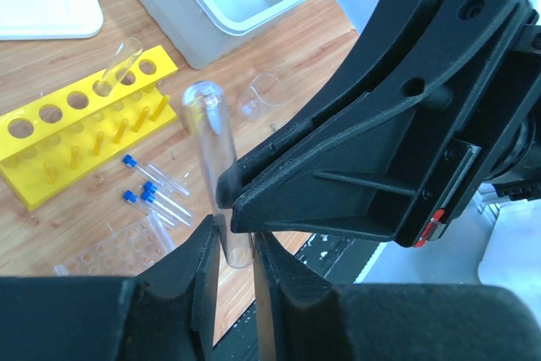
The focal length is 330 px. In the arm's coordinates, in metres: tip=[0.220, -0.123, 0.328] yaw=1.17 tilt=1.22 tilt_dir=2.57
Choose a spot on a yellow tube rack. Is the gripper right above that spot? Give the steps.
Yellow tube rack: at (54, 156)
Where the gripper would land: (235, 223)
Error right in the image ≈ -0.111 m
Error up in the image ≈ 0.121 m
Image right, in the arm's axes = (cos(yaw), sin(yaw)) = (cos(1.17), sin(1.17)) = (0.390, 0.921)
Image up, in the arm's axes = (-sin(yaw), cos(yaw)) = (-0.921, 0.390)
Move = error right · image right + error up · image up = -0.111 · (0.390, 0.921) + 0.121 · (-0.921, 0.390) = (-0.155, -0.055) m
Goal = tip + move = (0.220, -0.123) + (-0.155, -0.055) = (0.065, -0.178) m
Length of the move = √((-0.155)² + (-0.055)²) = 0.164 m
Lined up (within 0.02 m)? 0.164 ≥ 0.02, so no
